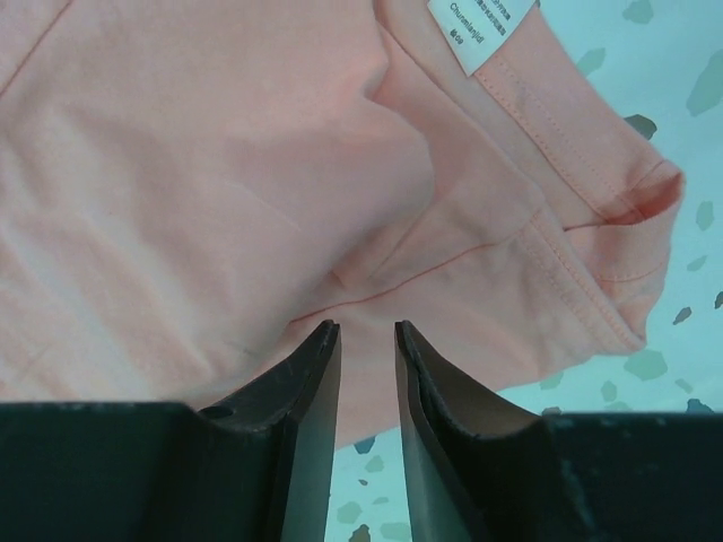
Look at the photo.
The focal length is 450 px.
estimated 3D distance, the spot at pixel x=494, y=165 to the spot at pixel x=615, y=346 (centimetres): 8.2
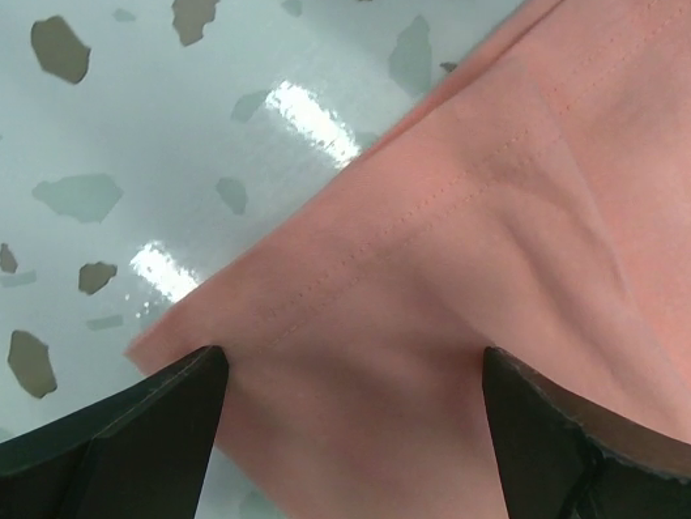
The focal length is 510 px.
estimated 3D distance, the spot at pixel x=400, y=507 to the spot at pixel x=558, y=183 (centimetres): 11.1
